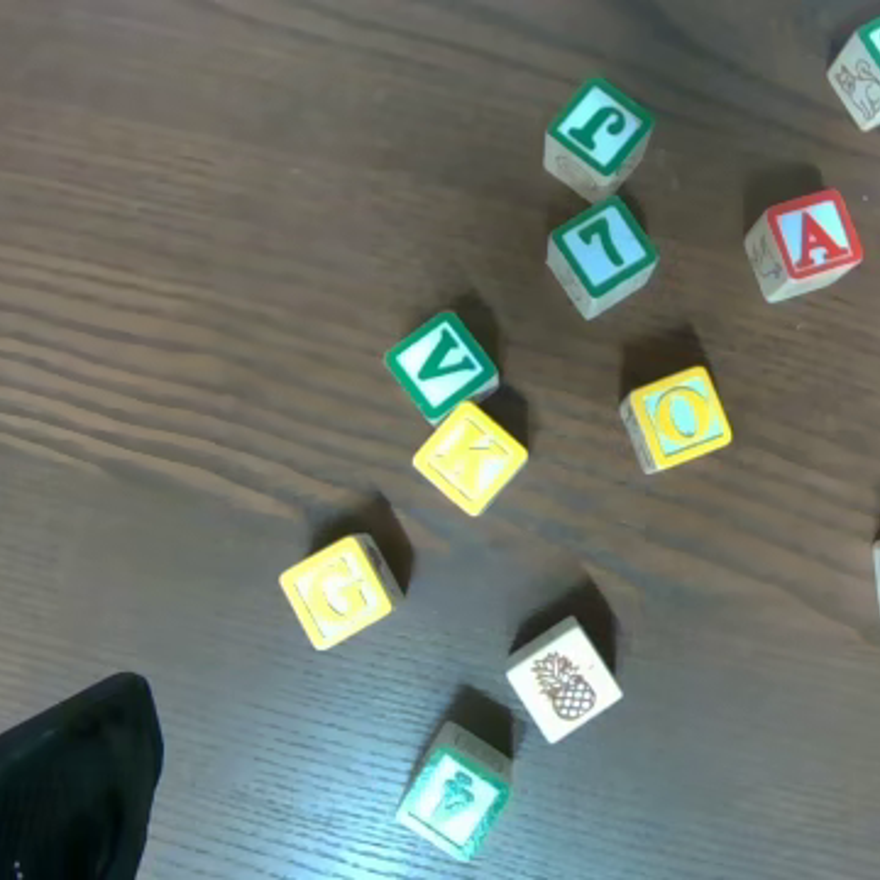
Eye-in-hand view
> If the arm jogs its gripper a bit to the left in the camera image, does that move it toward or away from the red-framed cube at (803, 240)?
away from
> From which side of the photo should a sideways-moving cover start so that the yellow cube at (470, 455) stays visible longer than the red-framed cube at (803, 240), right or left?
right
